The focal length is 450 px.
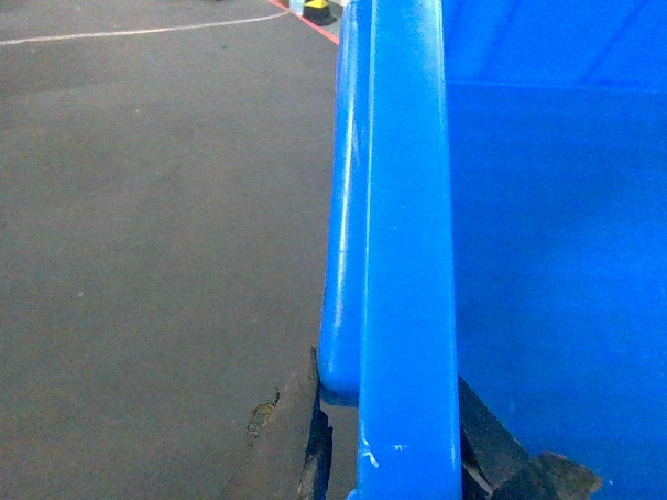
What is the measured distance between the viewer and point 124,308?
1.514ft

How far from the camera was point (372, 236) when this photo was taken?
76 mm

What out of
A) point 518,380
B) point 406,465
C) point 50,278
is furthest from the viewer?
point 50,278

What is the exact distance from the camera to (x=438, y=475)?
63mm

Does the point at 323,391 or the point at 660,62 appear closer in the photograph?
the point at 323,391

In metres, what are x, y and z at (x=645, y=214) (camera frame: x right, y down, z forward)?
(0.188, -0.022, 0.265)

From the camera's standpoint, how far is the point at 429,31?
9.5 cm

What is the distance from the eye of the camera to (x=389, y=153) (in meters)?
0.082

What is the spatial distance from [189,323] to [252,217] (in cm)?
18.6

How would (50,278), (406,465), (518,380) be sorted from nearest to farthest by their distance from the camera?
(406,465), (518,380), (50,278)

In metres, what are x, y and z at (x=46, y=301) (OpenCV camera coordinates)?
(-0.304, 0.054, 0.469)

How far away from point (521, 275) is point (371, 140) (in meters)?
0.194

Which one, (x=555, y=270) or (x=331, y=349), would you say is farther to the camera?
(x=555, y=270)

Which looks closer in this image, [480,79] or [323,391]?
[323,391]

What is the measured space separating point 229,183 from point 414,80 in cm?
59.0

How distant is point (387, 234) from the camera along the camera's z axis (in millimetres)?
76

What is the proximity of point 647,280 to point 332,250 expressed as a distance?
0.239 meters

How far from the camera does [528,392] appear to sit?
218mm

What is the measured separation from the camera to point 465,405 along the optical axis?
7.8cm

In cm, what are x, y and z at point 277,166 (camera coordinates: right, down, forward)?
(-8.6, -12.9, 69.3)

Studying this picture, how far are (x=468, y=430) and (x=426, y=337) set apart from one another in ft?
0.063

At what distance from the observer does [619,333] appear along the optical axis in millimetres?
233

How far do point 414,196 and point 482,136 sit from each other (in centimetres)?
22.8
